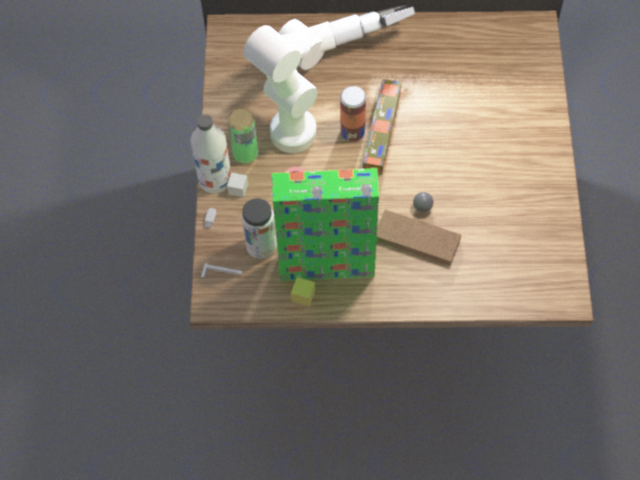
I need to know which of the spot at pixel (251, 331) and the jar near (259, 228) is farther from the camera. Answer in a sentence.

Of the pair the spot at pixel (251, 331) and the jar near (259, 228), the one farther out is the spot at pixel (251, 331).

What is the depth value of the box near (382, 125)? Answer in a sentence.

The box near (382, 125) appears at a camera distance of 2.52 meters.

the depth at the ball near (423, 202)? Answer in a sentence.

From the look of it, the ball near (423, 202) is 2.42 meters from the camera.

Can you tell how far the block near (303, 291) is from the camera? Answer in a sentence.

From the lens, the block near (303, 291) is about 2.33 meters away.

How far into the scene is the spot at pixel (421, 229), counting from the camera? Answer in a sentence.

From the viewpoint of this photo, the spot at pixel (421, 229) is 2.41 meters away.

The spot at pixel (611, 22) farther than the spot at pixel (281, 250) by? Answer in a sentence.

The depth of the spot at pixel (611, 22) minus the depth of the spot at pixel (281, 250) comes out to 1.23 meters.

